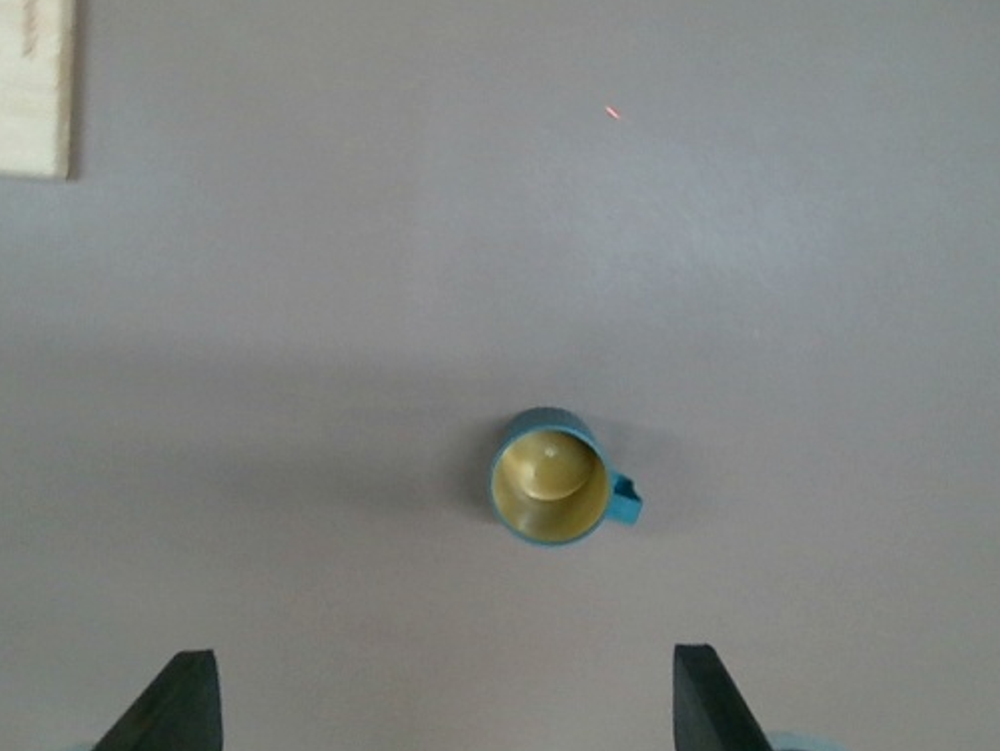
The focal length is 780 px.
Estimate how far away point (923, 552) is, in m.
0.587
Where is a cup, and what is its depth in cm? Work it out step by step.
Position in the image: (557, 488)
Edges: (508, 428), (590, 531)
Size in pixels = √((590 − 508)² + (531 − 428)²) = 132 px
Actual size ≈ 9.5 cm
Distance = focal length × actual size / size in pixels = 780 × 9.5 / 132 = 56.1 cm
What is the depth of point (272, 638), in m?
0.630
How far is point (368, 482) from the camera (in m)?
0.607
